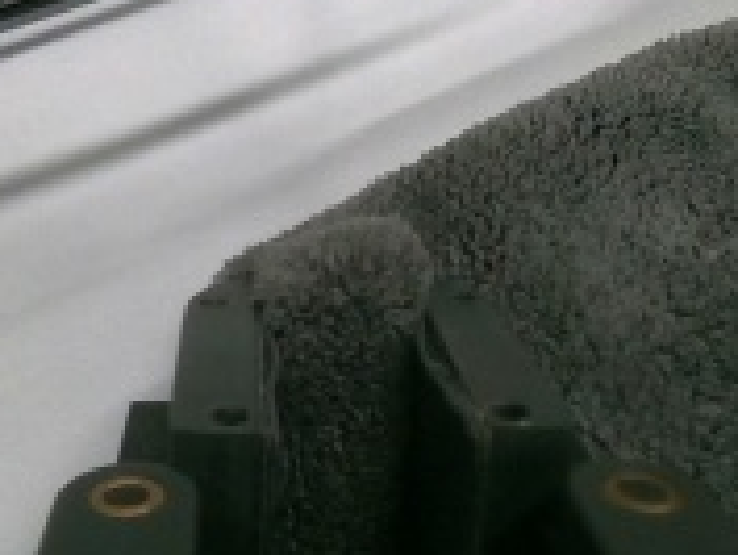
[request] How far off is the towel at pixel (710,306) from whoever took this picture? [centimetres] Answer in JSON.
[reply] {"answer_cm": 10.6}
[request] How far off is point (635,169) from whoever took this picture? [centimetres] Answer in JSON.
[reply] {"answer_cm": 11.1}
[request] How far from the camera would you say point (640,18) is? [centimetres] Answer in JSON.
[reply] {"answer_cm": 16.9}
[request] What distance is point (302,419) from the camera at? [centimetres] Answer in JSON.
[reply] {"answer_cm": 8.6}
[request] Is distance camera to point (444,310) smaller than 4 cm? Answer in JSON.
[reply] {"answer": false}
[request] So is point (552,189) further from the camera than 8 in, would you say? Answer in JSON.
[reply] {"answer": false}
